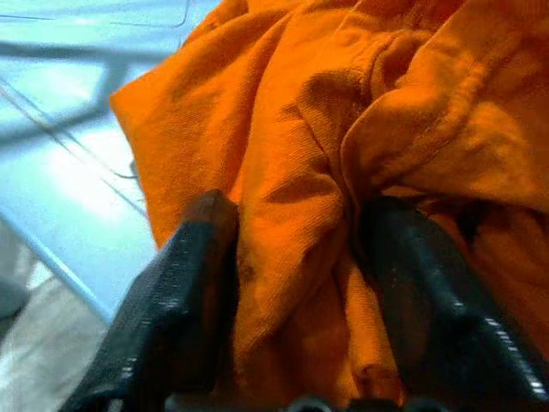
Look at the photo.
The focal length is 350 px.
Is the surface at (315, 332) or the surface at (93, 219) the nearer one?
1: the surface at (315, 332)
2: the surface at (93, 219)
1
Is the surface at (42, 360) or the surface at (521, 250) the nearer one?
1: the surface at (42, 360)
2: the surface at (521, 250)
2
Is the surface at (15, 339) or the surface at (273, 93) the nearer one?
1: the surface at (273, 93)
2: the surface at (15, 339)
1
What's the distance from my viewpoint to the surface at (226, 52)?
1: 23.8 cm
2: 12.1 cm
2
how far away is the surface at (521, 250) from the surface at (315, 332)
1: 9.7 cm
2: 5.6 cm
2
